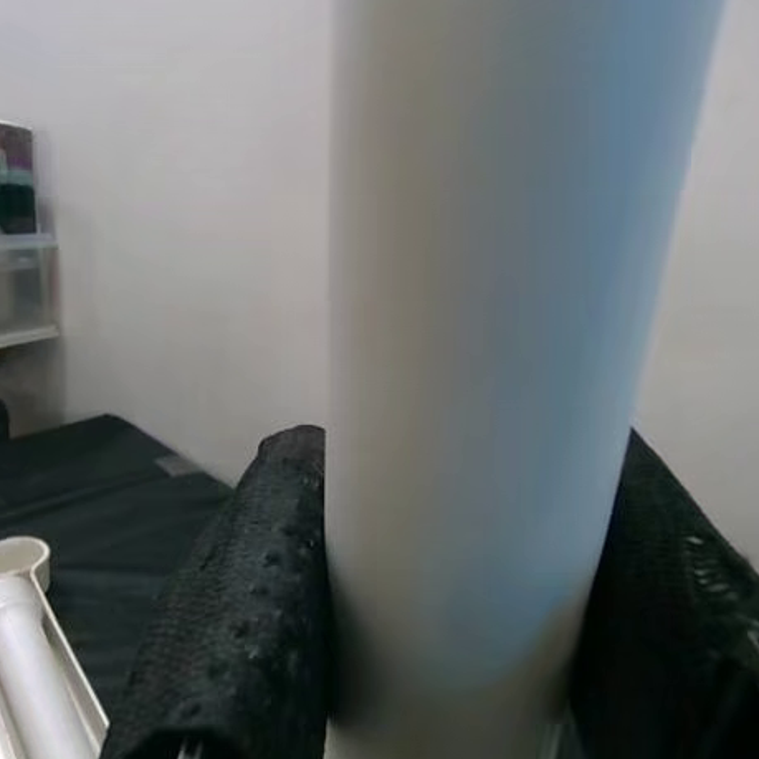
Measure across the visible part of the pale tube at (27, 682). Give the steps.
Real size ≈ 4.3 cm
Edge pixels: (4, 691), (60, 670)
Size in the image = √((60 − 4)² + (691 − 670)²) = 60 px
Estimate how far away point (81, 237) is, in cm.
85.8
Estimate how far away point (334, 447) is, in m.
0.064
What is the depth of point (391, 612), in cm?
6.4
